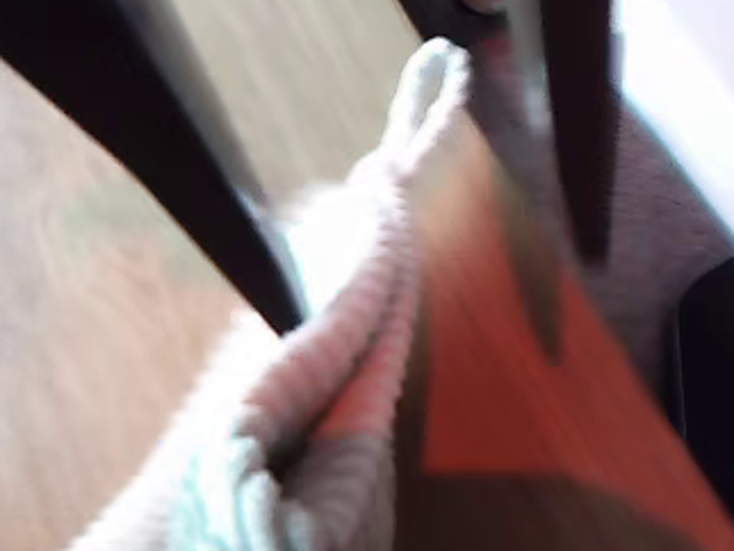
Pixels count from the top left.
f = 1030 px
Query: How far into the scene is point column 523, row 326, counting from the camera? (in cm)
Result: 24.0
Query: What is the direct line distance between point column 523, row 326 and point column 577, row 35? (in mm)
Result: 114
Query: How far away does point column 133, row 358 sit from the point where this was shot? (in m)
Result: 0.273
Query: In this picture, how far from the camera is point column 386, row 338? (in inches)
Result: 6.0
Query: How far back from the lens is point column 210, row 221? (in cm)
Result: 14.0
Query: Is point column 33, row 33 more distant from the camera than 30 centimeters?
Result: no
